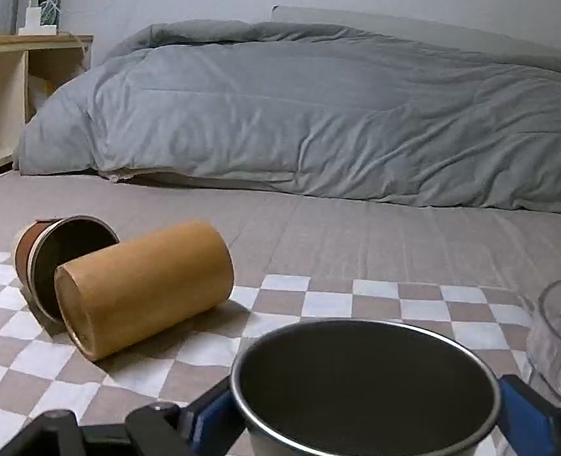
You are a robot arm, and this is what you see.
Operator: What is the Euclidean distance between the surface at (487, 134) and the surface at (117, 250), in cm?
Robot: 88 cm.
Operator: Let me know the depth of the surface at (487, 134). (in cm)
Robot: 97 cm.
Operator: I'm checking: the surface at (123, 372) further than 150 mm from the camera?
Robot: Yes.
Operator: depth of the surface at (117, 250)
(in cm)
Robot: 32 cm.
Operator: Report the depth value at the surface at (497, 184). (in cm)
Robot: 93 cm.
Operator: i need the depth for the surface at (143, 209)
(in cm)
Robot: 84 cm.
